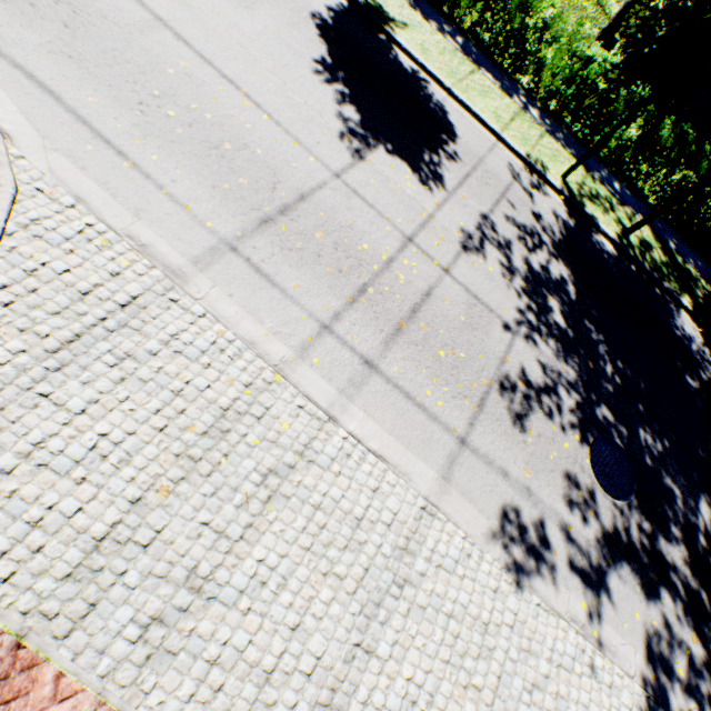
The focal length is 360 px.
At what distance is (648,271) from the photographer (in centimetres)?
973

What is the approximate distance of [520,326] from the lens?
6.98 meters

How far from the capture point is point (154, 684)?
10.6 feet

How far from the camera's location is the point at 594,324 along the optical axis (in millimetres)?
7969

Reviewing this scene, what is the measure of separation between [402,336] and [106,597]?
4706 millimetres

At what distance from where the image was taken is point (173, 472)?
383 centimetres

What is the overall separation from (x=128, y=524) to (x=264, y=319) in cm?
279

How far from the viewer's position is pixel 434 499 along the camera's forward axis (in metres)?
4.89

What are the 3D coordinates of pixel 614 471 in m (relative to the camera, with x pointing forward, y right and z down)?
(6.45, 4.70, 2.10)

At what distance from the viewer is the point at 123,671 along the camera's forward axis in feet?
10.4

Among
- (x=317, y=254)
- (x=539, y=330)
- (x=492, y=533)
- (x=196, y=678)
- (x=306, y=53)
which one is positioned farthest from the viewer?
(x=306, y=53)

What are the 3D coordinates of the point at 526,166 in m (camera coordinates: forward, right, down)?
(9.58, 4.59, -5.10)

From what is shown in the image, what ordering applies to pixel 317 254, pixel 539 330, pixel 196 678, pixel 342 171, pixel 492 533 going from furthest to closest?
1. pixel 539 330
2. pixel 342 171
3. pixel 317 254
4. pixel 492 533
5. pixel 196 678

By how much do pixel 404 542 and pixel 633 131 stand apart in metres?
17.6

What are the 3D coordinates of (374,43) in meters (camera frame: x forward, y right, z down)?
(8.97, 0.49, -7.86)

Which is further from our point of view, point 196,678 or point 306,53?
point 306,53

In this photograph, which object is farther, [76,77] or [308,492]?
[76,77]

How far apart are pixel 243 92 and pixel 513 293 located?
21.0 ft

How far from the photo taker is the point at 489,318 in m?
6.73

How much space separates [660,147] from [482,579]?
12.7 metres

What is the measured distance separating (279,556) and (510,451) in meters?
3.84

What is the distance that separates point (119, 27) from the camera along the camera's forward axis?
19.6 feet

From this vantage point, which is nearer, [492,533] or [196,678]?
[196,678]
